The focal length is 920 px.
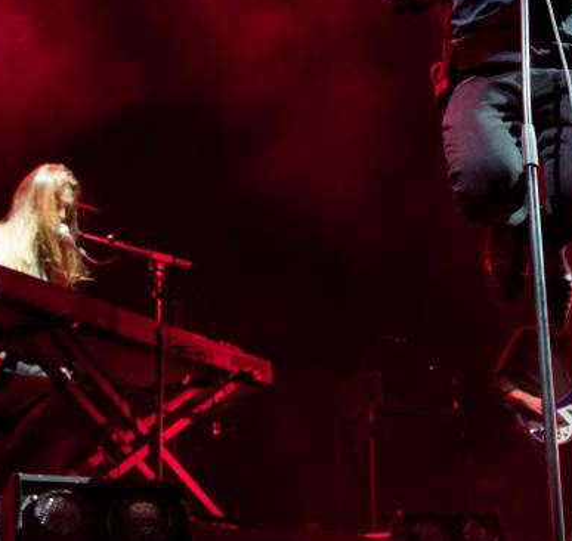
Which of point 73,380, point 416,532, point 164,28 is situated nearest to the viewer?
point 416,532

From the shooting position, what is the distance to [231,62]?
6.53 meters

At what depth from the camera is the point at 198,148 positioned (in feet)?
20.9

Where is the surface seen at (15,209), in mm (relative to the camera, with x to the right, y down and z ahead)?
(-1237, -287, 4368)

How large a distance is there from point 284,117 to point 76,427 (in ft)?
10.6

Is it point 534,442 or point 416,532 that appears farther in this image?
point 534,442

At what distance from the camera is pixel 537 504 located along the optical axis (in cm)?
538

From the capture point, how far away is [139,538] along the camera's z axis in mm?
2323

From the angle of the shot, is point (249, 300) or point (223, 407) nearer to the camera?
point (223, 407)

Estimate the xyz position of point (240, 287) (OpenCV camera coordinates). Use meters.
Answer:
(-0.31, 0.11, 6.34)

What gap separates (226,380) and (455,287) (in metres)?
3.17

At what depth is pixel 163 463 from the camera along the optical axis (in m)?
4.16

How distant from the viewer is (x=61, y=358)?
157 inches

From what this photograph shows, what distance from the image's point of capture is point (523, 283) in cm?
216

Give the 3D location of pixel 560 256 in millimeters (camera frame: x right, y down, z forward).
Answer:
(638, -32, 2077)

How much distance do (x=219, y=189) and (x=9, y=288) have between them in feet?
10.3

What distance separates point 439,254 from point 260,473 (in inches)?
88.2

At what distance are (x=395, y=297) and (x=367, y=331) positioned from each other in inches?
14.9

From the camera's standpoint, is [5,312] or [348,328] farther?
[348,328]

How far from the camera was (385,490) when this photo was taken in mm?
5899

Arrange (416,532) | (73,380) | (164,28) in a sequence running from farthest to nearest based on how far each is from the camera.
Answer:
(164,28)
(73,380)
(416,532)

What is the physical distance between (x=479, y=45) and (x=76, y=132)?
4371 mm

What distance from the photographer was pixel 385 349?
19.9ft
